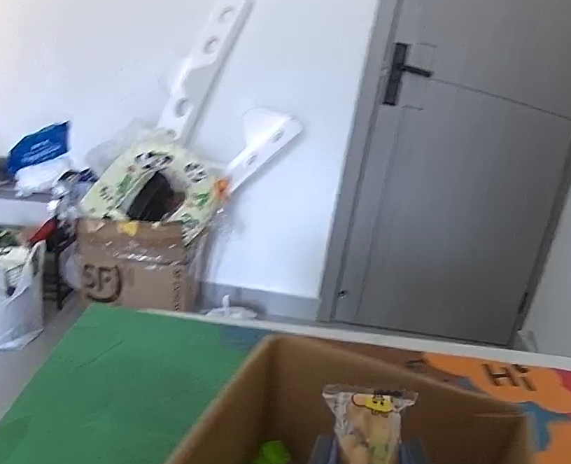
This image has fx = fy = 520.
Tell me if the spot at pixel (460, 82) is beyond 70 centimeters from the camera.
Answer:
Yep
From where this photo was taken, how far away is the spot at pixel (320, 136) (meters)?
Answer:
1.838
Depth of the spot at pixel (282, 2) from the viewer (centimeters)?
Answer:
170.4
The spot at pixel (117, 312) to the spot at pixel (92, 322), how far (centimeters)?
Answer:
3.2
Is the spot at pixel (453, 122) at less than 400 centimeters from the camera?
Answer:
Yep
